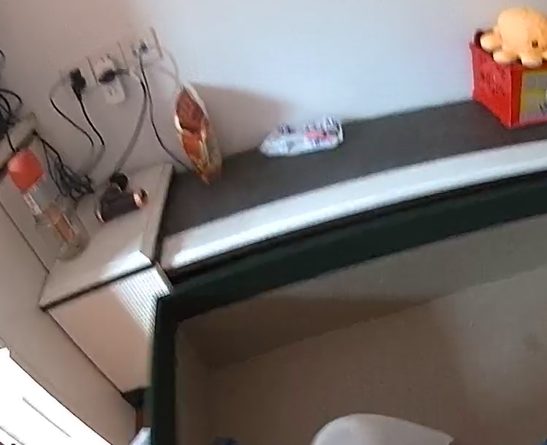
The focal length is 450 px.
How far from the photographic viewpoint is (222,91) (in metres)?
1.082

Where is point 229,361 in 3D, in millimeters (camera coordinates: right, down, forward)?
(-23, 67, 215)

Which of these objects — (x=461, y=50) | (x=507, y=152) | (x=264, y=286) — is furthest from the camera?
(x=461, y=50)

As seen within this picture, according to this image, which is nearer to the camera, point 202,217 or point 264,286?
point 264,286

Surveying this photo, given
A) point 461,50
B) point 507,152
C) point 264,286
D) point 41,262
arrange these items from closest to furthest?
1. point 264,286
2. point 507,152
3. point 41,262
4. point 461,50

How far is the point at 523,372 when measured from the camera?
0.542 ft

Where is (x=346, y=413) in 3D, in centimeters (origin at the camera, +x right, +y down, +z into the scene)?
(2.9, 8.1, 17.8)

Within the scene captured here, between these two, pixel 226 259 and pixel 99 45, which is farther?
pixel 99 45

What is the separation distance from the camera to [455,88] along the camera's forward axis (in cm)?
110.1

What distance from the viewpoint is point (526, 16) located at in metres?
0.821

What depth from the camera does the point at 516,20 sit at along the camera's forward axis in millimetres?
833

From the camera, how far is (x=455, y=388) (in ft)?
0.561

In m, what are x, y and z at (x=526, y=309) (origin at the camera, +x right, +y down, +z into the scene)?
(0.122, 0.039, 0.190)

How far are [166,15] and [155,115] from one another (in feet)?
0.829

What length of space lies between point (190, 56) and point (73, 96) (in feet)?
1.001

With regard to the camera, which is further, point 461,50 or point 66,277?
point 461,50

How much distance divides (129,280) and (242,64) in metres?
0.555

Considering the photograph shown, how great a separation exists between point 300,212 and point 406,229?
683mm

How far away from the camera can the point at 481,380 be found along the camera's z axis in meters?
0.170

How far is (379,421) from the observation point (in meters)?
0.116

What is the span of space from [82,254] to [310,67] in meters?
0.673

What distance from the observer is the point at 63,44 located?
3.158 feet

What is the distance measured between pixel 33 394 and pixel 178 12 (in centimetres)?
87.4
